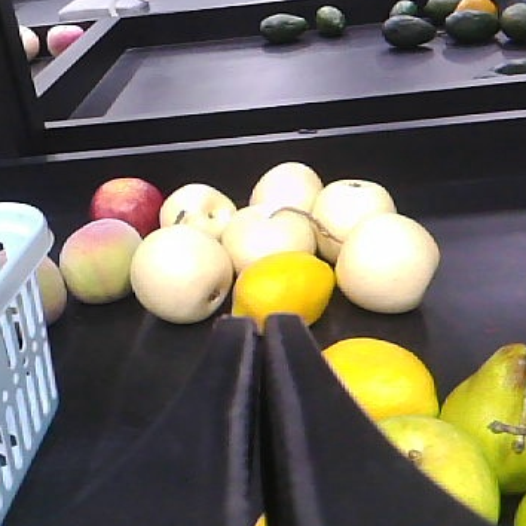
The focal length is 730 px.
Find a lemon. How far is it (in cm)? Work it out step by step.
Location: (289, 283)
Edge pixels: (234, 292), (333, 286)
Span in pixels = sqrt((333 - 234)**2 + (292 - 286)**2) = 99 px
True span ~ 8.0 cm
Depth = focal length * true span / span in pixels = 730 * 8.0 / 99 = 59.0 cm
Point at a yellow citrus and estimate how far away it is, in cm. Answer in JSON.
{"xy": [473, 0], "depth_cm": 135.0}
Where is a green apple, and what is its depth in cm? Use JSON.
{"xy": [450, 458], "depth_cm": 36.7}
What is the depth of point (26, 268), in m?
0.443
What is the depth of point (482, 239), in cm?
69.2
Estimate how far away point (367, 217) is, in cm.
61.3
